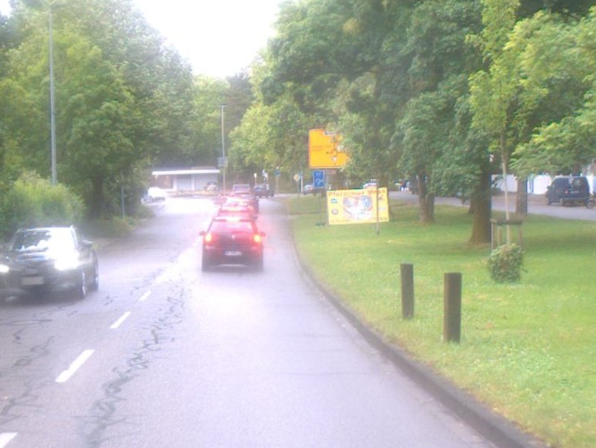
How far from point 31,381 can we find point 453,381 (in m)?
4.00

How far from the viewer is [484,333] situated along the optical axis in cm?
1478

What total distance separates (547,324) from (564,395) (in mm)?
5995

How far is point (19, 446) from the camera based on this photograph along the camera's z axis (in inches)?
337

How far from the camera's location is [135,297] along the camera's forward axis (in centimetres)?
2457

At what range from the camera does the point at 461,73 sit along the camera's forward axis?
123 feet

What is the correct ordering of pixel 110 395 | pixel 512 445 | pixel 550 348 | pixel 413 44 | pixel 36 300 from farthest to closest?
pixel 413 44 > pixel 36 300 > pixel 550 348 > pixel 110 395 > pixel 512 445

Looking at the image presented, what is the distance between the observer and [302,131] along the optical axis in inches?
2753

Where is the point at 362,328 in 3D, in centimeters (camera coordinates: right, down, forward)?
(90, 141, 1800)

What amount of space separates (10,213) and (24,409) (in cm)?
3118

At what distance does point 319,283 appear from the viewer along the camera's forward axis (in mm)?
29145

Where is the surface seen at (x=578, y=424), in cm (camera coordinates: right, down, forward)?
(183, 124, 835)

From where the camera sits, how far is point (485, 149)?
3567 centimetres

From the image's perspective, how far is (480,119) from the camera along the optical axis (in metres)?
35.6

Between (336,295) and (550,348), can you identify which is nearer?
(550,348)

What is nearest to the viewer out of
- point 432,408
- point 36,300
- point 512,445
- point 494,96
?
point 512,445

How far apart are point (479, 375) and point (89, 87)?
1805 inches

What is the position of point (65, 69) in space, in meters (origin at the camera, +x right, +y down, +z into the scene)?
(-10.44, -6.61, 56.28)

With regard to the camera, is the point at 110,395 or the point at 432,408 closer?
the point at 432,408

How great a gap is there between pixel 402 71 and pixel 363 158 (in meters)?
14.7

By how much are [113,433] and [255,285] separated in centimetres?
1954

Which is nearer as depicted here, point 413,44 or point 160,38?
point 413,44

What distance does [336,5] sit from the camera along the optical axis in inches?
1701
